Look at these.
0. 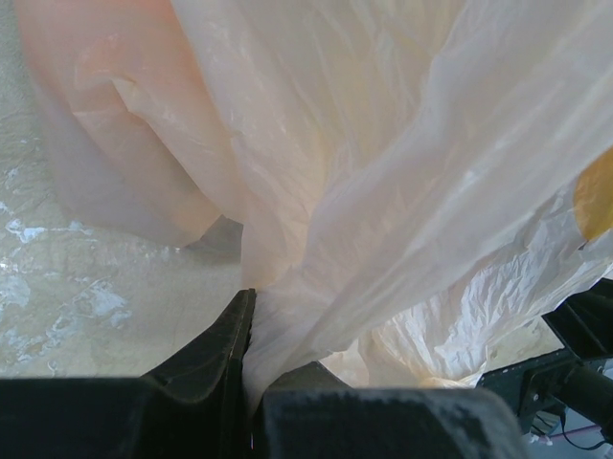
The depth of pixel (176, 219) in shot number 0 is 250 millimeters.
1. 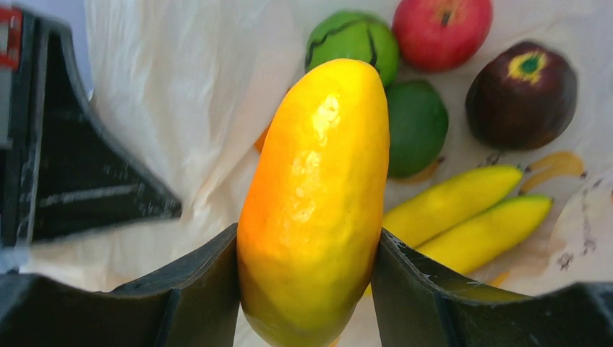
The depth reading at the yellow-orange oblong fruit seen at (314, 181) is 100 millimeters.
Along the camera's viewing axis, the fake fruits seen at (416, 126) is 240 millimeters out.
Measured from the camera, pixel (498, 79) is 220 millimeters away.
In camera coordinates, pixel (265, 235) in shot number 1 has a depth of 104 millimeters.
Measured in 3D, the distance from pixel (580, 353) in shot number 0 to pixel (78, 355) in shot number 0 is 317 millimeters.
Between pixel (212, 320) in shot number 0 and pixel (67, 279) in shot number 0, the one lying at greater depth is pixel (212, 320) in shot number 0.
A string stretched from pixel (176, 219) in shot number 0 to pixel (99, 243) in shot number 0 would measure 46 millimeters.
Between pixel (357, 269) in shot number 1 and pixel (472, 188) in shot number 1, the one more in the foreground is pixel (357, 269) in shot number 1.
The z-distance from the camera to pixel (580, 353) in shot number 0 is 273 millimeters.
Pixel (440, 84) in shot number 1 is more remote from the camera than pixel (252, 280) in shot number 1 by 176 millimeters.
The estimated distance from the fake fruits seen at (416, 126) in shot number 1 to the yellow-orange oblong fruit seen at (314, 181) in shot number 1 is 165 millimeters.
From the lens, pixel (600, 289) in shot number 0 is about 245 millimeters away.
